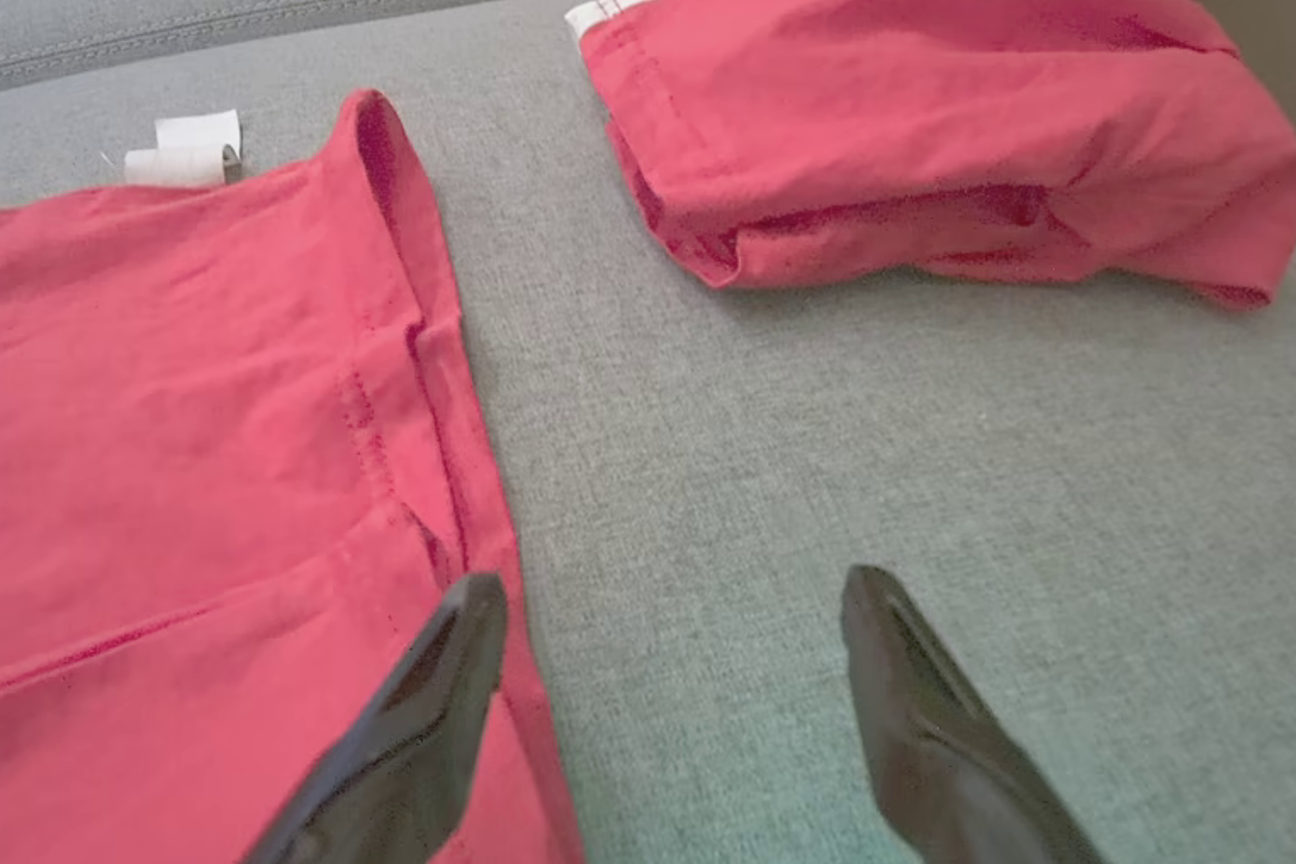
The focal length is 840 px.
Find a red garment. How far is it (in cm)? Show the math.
Location: (911, 94)
Edge pixels: (600, 92), (1284, 119)
Size in pixels = √((1284 - 600)² + (119 - 92)²) = 685 px
Physical size ≈ 16.9 cm
Distance = focal length × physical size / size in pixels = 840 × 16.9 / 685 = 20.7 cm
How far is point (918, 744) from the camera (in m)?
0.079
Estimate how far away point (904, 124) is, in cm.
18.9
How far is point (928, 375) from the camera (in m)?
0.192
